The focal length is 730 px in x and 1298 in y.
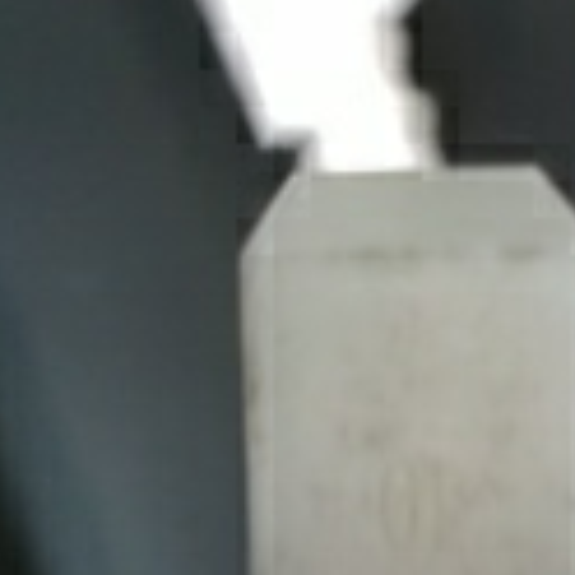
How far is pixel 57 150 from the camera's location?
167mm

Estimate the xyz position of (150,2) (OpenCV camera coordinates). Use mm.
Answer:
(-30, -35, 163)

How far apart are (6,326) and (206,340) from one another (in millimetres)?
44

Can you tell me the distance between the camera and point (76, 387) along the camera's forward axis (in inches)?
6.81

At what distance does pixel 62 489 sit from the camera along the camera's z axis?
0.577 feet

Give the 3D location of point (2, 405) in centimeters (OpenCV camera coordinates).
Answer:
(-6.5, 1.5, 17.4)

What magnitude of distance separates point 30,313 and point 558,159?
121 millimetres

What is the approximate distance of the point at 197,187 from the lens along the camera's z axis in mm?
167

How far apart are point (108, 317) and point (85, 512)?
0.089ft

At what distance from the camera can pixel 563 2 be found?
15.8 centimetres

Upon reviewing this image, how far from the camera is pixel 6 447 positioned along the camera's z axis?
17.5cm

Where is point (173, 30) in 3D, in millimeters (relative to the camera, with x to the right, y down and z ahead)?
(-25, -32, 163)

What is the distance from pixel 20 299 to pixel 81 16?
3.8 centimetres

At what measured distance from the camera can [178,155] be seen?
6.54 inches

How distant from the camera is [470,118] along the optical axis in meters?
0.162

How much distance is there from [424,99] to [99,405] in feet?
0.275

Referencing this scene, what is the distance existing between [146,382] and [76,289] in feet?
0.063

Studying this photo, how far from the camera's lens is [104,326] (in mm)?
171
